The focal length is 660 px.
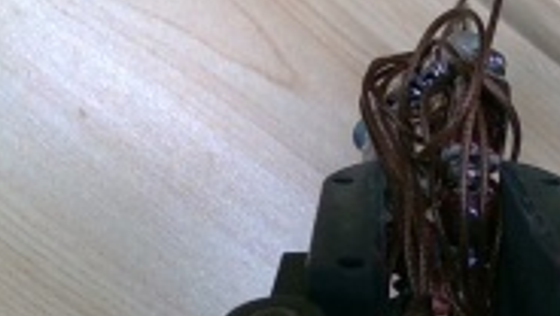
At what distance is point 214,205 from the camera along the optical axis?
0.584 ft

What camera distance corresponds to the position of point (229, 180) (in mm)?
176

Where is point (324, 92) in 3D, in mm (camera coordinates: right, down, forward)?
(12, -16, 170)

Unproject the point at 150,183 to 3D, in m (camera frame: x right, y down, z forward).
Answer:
(-0.033, 0.007, 0.181)

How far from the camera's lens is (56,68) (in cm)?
18.2

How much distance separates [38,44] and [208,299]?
79 mm

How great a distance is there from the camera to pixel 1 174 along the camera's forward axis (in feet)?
0.617

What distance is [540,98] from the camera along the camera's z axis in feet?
0.521

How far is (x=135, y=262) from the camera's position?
184mm

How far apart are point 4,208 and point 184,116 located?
5.5cm

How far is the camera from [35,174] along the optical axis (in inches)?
7.33

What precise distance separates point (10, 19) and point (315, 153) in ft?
0.278

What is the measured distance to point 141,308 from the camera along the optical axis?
7.28 inches

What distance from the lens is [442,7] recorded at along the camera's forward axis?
0.161 meters

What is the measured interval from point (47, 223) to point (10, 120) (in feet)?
0.093

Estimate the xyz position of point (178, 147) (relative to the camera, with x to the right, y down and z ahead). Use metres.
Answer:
(-0.025, -0.002, 0.178)

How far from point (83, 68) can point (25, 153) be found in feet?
0.091
